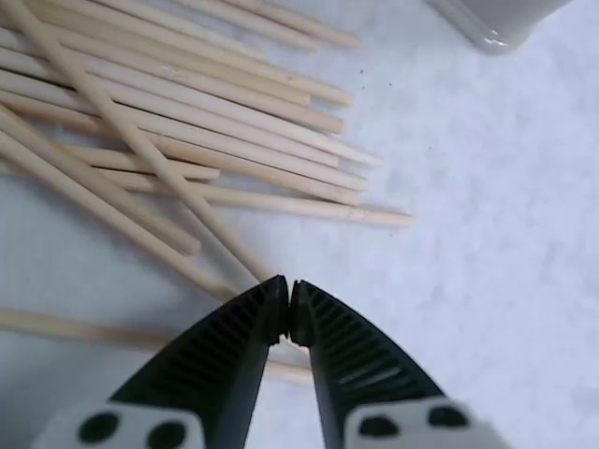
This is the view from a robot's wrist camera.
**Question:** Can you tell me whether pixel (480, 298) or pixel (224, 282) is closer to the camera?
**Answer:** pixel (224, 282)

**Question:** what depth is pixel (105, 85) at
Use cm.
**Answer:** 13 cm

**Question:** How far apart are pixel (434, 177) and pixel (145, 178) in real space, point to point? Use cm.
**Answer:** 11 cm

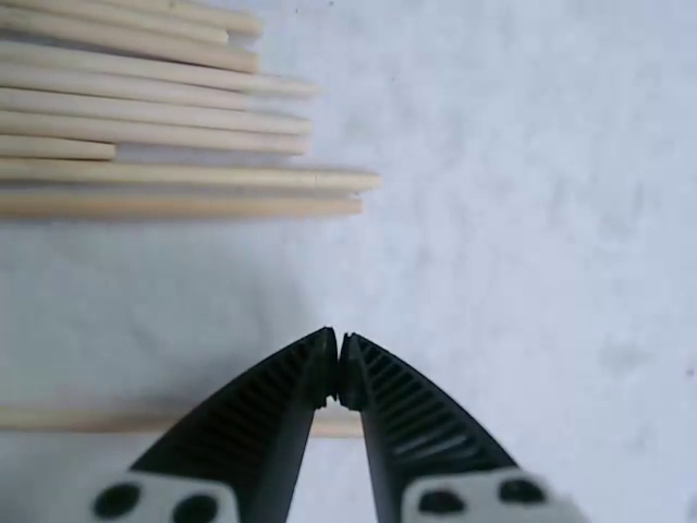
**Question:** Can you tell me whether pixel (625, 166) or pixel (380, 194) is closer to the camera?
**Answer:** pixel (380, 194)

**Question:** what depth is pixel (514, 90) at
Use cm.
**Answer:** 17 cm

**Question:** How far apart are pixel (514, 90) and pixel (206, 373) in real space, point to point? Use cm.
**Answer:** 13 cm

